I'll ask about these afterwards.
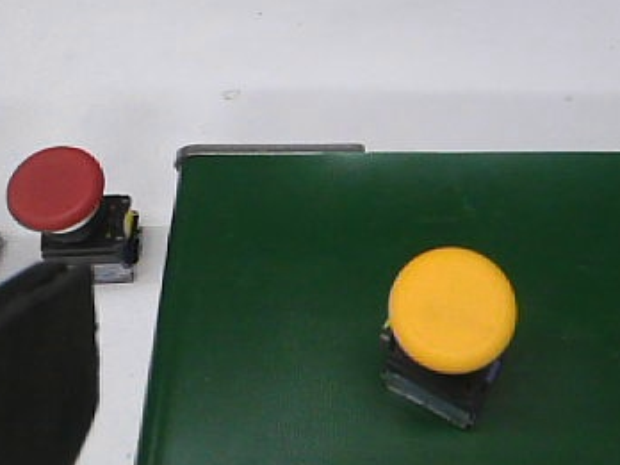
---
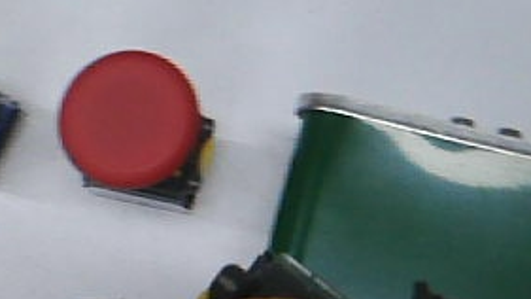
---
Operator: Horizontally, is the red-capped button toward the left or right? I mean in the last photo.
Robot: left
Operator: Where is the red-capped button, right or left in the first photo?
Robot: left
